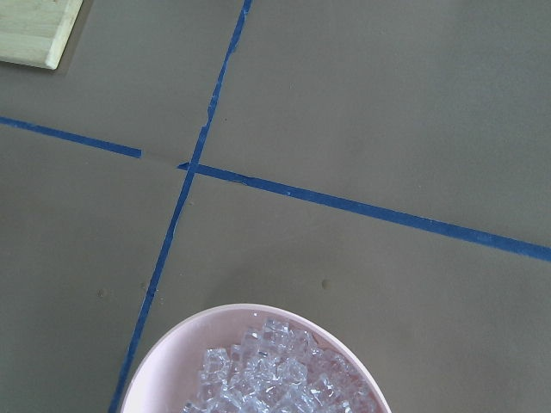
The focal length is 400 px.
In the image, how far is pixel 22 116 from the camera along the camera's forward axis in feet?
1.76

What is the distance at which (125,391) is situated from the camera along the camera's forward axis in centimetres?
40.4

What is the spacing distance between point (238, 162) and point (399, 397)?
256 millimetres

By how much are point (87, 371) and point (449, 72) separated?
0.47 metres

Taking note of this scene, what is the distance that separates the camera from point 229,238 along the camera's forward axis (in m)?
0.39

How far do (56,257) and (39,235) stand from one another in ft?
0.14

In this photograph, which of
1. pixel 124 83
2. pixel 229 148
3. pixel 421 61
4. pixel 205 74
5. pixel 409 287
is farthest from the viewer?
pixel 124 83

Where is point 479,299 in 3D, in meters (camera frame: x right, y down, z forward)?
(0.158, 0.074, 0.309)

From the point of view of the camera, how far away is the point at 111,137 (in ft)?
1.55

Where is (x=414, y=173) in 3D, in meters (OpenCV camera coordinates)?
(0.119, -0.027, 0.343)

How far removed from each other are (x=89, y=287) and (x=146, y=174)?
0.14m

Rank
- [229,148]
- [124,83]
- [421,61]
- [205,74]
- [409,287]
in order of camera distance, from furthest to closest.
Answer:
[124,83]
[205,74]
[229,148]
[421,61]
[409,287]

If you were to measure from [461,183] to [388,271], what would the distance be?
9.4 centimetres

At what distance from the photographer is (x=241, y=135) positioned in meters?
0.41

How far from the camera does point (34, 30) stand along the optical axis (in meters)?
0.54

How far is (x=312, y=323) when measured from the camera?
0.845 ft

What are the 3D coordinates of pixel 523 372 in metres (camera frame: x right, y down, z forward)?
(0.181, 0.122, 0.290)

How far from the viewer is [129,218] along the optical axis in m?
0.44

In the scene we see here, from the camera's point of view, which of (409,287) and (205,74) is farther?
(205,74)

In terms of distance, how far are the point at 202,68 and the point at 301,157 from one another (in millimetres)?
163

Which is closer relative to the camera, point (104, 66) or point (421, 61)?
point (421, 61)

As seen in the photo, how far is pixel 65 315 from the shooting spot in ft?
1.47

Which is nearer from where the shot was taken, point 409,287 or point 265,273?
point 409,287
